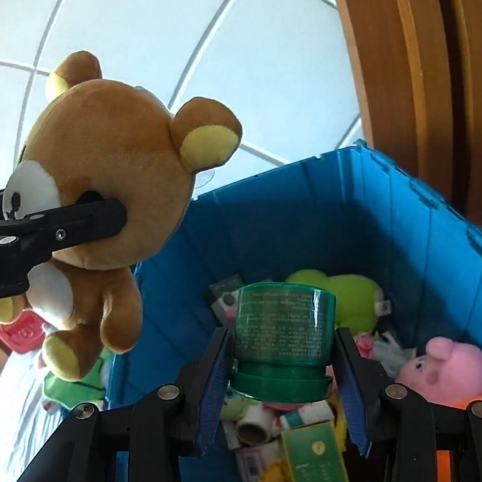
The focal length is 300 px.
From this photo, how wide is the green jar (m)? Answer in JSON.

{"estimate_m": 0.034}

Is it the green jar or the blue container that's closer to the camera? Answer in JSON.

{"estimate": "green jar"}

